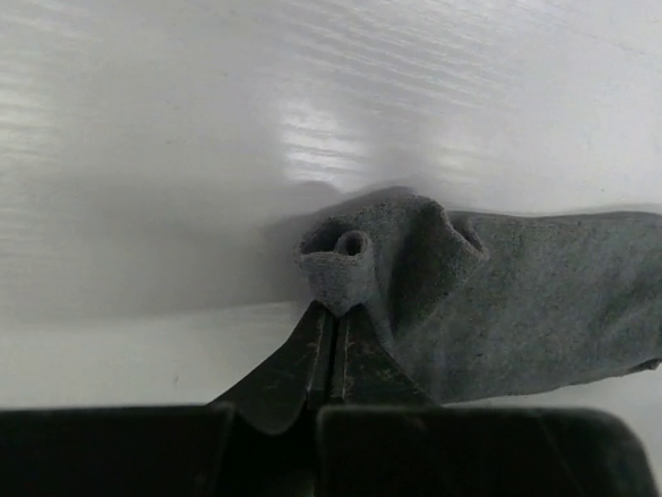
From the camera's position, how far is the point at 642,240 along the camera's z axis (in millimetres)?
175

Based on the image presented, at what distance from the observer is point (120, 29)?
0.107 metres

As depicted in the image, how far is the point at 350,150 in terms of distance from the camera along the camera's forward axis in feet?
0.440

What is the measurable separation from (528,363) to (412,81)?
122 millimetres

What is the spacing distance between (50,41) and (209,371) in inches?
3.89

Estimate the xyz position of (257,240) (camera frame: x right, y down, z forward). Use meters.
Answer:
(-0.020, -0.002, 0.141)

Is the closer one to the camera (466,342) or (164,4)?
(164,4)

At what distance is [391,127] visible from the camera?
5.25 inches

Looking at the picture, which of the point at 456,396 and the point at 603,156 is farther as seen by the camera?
the point at 456,396

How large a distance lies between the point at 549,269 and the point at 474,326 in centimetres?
3.2

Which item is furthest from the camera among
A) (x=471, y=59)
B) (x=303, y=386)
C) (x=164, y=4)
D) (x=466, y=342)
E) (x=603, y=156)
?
(x=466, y=342)

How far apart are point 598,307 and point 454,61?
0.116 metres

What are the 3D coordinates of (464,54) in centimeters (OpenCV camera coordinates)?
(3.4, -4.9, 12.8)

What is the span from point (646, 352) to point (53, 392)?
0.711ft

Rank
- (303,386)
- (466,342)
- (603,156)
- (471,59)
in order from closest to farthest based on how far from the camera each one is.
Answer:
1. (303,386)
2. (471,59)
3. (603,156)
4. (466,342)

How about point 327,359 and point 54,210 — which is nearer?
point 327,359

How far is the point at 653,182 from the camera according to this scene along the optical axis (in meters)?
0.169

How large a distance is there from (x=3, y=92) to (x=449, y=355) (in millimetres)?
149

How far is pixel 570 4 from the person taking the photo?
12.8 centimetres

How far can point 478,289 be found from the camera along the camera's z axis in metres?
0.168

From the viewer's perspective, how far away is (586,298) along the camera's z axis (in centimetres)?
18.5

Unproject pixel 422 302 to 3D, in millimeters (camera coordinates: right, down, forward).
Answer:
(29, 17, 160)

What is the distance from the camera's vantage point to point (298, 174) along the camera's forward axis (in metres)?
0.134
